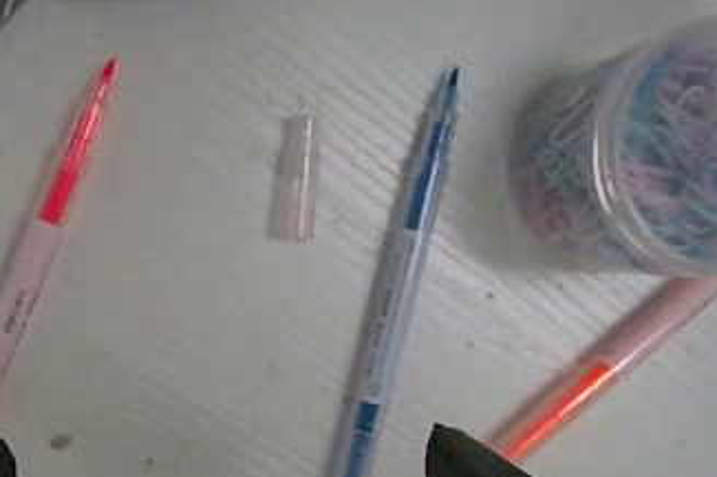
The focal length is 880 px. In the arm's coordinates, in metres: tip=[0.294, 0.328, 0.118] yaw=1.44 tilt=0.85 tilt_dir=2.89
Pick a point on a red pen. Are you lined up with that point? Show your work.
Red pen: pixel (31, 257)
Where the gripper would land, going straight down: (187, 401)
Offset right in the picture ≈ -0.040 m
Offset up in the picture ≈ 0.039 m
Picture right, in the arm's axes = (cos(yaw), sin(yaw)) = (cos(1.44), sin(1.44)) = (0.130, 0.991)
Picture up, in the arm's axes = (-sin(yaw), cos(yaw)) = (-0.991, 0.130)
Move = offset right × picture right + offset up × picture up = -0.040 × (0.130, 0.991) + 0.039 × (-0.991, 0.130) = (-0.044, -0.035) m
Goal = tip + move = (0.294, 0.328) + (-0.044, -0.035) = (0.250, 0.293) m
Length of the move = √((-0.044)² + (-0.035)²) = 0.056 m
Lined up (within 0.02 m)? 0.056 ≥ 0.02, so no
